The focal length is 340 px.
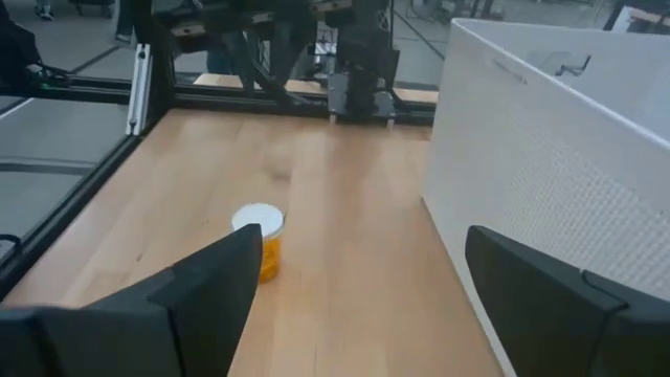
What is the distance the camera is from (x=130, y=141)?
1.659 ft

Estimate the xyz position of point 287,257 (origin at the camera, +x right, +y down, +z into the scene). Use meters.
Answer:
(-0.050, 0.071, 0.358)

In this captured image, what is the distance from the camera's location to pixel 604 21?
12.323 feet

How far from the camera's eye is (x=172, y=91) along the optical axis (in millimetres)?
607

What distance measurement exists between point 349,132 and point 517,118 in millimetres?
378

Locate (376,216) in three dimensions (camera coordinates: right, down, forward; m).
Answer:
(0.053, 0.033, 0.425)

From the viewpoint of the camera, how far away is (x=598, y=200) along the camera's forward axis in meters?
0.178

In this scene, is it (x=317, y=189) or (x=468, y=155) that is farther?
(x=317, y=189)

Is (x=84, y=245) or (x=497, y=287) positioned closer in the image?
(x=497, y=287)

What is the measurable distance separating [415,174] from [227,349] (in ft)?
1.502

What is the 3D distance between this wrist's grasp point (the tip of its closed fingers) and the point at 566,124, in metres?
0.162

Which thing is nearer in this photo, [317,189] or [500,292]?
[500,292]

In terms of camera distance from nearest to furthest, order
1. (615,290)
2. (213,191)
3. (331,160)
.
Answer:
1. (615,290)
2. (213,191)
3. (331,160)

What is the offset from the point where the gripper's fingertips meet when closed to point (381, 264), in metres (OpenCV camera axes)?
(0.040, 0.062, 0.253)

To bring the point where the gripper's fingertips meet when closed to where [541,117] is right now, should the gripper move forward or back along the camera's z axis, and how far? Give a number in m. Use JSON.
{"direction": "forward", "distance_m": 0.108}

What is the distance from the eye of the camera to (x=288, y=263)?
35.2 centimetres

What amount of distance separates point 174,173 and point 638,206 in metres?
0.470

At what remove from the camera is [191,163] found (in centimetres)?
48.0

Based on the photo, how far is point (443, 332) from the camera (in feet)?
0.998

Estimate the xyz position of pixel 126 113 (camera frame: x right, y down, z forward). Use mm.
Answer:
(-376, -137, 607)

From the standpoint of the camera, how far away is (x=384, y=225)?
1.357 ft

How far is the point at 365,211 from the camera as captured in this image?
0.432 metres

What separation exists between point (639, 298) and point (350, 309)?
272mm

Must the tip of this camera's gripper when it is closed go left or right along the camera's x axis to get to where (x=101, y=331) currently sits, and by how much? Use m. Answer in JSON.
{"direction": "left", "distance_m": 0.040}

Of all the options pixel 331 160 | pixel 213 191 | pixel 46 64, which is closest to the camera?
pixel 213 191

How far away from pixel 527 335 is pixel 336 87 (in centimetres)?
60.7

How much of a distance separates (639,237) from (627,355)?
0.138 meters
